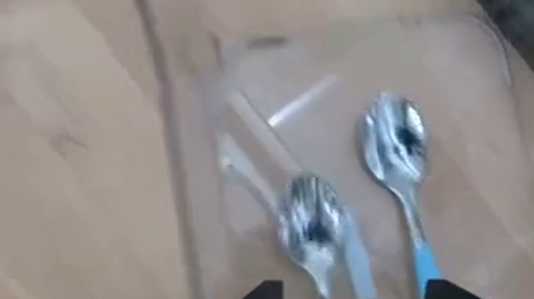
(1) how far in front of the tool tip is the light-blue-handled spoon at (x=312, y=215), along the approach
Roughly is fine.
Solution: 0.12 m.
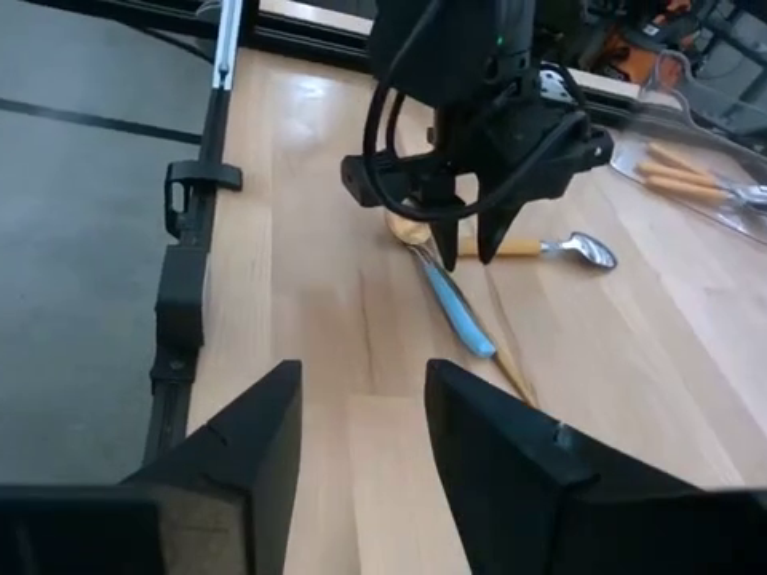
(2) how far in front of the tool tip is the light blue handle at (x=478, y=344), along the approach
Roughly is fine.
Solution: 0.23 m.
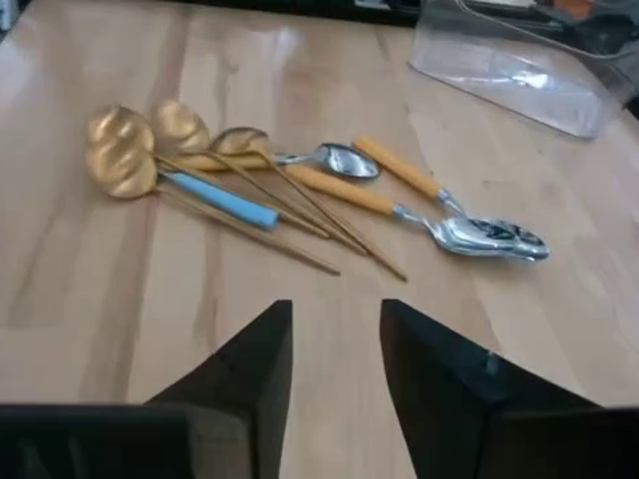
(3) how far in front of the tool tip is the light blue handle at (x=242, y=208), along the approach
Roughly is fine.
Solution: 0.21 m.
